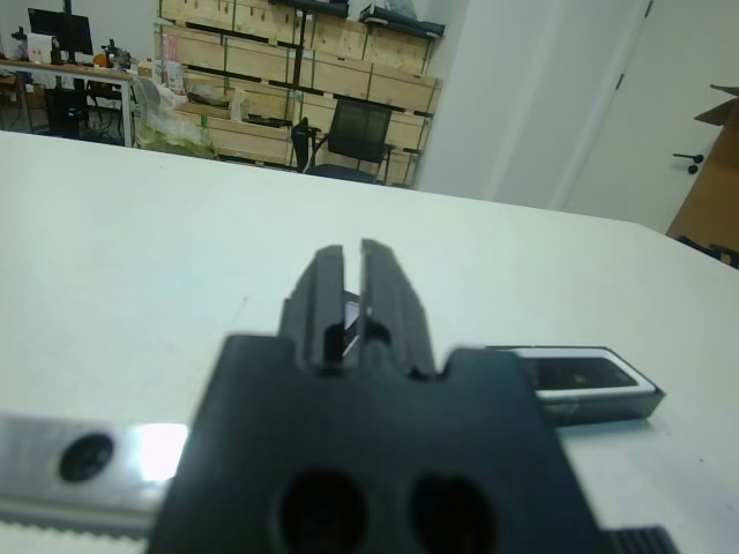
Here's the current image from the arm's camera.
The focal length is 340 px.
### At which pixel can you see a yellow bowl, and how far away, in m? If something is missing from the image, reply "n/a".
n/a

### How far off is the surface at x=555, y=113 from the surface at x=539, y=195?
0.67 metres

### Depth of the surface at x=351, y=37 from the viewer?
2.88 metres

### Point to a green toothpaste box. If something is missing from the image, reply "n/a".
n/a

